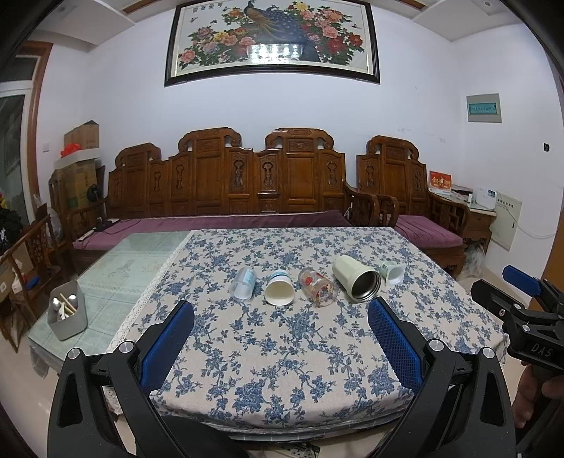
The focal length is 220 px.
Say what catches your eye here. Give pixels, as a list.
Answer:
- utensil bin (67,315)

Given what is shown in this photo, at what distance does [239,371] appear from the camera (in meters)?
0.33

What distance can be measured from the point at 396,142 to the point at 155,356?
194.4cm

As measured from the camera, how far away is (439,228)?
4.164 ft

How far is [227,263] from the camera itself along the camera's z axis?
0.69m

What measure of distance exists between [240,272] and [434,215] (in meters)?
1.69

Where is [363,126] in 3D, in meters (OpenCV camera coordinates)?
(0.663, -0.912, 1.485)

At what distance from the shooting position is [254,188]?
156.8 centimetres

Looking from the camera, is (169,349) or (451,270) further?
(451,270)

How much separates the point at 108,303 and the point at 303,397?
0.57 metres

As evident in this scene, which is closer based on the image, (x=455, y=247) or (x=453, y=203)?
(x=455, y=247)

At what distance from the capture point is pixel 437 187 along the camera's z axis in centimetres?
155.5

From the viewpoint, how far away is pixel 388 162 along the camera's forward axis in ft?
5.07

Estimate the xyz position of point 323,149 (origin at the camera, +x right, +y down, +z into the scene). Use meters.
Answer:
(0.318, -0.681, 1.530)

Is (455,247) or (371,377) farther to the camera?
(455,247)

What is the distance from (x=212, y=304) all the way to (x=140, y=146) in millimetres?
1720

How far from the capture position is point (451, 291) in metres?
0.50

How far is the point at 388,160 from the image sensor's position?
1.54 meters
